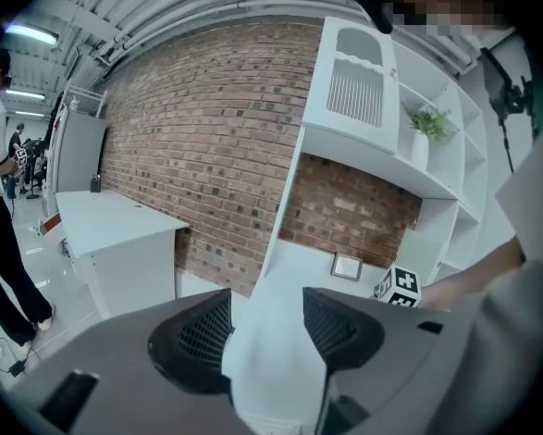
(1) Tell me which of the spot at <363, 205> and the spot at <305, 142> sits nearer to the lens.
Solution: That would be the spot at <305, 142>.
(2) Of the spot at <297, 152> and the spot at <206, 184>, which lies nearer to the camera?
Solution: The nearer one is the spot at <297, 152>.
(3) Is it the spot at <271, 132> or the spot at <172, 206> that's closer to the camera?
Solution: The spot at <271, 132> is closest.
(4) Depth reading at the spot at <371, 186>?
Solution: Maybe 0.646 m.
